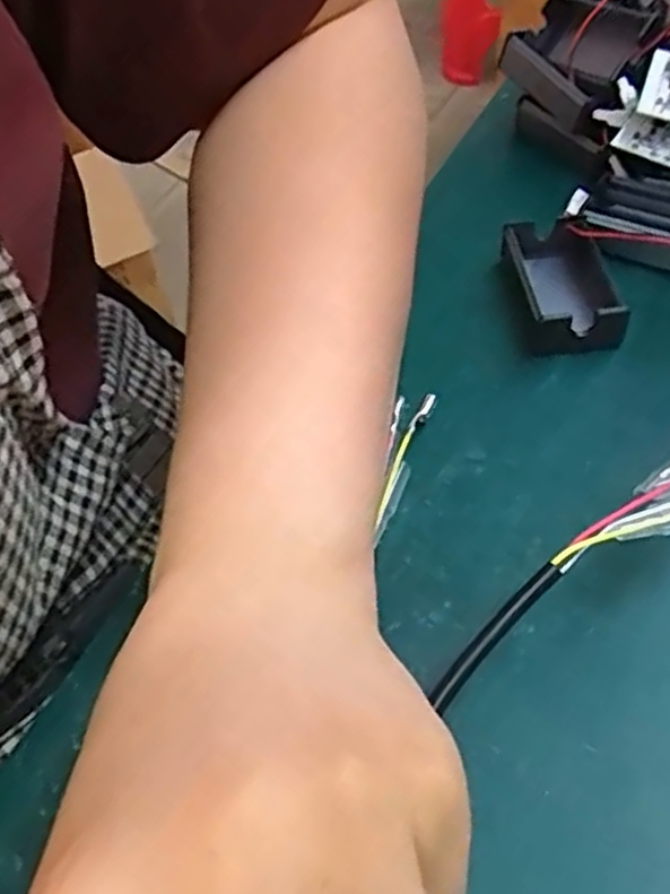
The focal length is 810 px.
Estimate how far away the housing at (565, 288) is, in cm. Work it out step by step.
Edge pixels: (563, 222), (563, 354)
Actual size ≈ 4.5 cm
Size in the image = 354 − 222 = 132 px
Depth = focal length × actual size ÷ size in the image = 810 × 4.5 ÷ 132 = 27.6 cm
